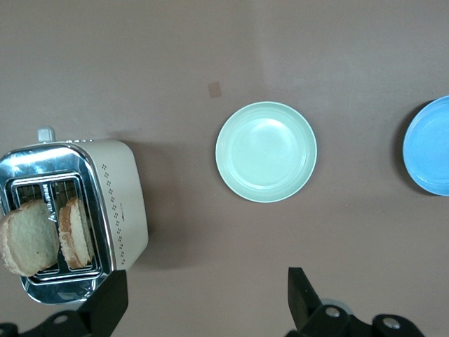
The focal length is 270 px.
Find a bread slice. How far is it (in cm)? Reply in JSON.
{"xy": [29, 235], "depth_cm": 38.8}
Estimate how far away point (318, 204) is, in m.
0.570
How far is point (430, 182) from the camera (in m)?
0.540
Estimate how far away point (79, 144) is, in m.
0.404
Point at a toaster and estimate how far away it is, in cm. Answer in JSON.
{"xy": [52, 171], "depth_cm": 39.2}
